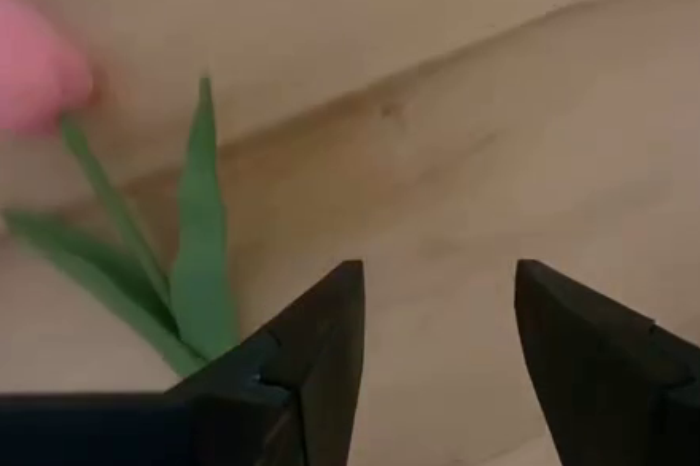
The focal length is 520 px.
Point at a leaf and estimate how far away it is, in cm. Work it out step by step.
Location: (51, 236)
Opposite edges: (9, 210), (158, 297)
Apparent size = √((158 − 9)² + (297 − 210)²) = 173 px
Real size ≈ 5.1 cm
Depth = focal length × real size / apparent size = 520 × 5.1 / 173 = 15.3 cm
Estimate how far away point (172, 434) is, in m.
0.035
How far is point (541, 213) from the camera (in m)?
0.185
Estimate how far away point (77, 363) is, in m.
0.165
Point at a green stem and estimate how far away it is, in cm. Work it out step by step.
Location: (112, 201)
Opposite edges: (62, 118), (169, 298)
Apparent size = √((169 − 62)² + (298 − 118)²) = 209 px
Real size ≈ 6.3 cm
Depth = focal length × real size / apparent size = 520 × 6.3 / 209 = 15.7 cm
